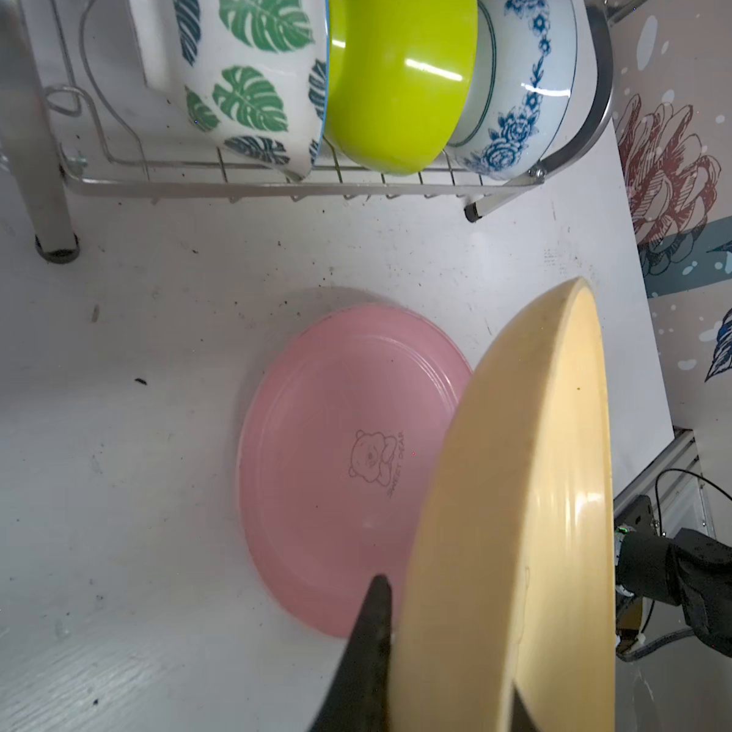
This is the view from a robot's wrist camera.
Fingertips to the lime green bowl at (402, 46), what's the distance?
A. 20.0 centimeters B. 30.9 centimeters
A. 20.0 centimeters
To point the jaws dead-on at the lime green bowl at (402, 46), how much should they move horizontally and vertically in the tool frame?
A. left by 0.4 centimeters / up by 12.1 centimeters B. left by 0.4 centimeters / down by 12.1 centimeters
A. left by 0.4 centimeters / up by 12.1 centimeters
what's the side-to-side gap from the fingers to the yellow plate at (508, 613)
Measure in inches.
right by 0.5 inches
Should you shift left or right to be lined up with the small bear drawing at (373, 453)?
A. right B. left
B. left
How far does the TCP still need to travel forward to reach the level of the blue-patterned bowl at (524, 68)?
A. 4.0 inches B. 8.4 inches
B. 8.4 inches
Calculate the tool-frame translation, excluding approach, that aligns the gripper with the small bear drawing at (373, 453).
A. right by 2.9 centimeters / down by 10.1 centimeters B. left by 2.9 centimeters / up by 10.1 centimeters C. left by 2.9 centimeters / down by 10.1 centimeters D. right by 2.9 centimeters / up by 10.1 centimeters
C. left by 2.9 centimeters / down by 10.1 centimeters
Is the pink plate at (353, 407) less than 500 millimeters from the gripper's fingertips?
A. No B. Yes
B. Yes
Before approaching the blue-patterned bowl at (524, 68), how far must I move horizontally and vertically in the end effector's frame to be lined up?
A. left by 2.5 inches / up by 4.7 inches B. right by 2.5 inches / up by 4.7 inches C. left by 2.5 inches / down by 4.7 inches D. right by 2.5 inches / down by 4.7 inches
B. right by 2.5 inches / up by 4.7 inches
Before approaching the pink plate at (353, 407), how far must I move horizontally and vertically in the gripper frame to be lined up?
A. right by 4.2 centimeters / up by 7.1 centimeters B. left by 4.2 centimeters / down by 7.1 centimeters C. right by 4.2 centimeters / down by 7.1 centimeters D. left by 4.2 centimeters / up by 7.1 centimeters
B. left by 4.2 centimeters / down by 7.1 centimeters
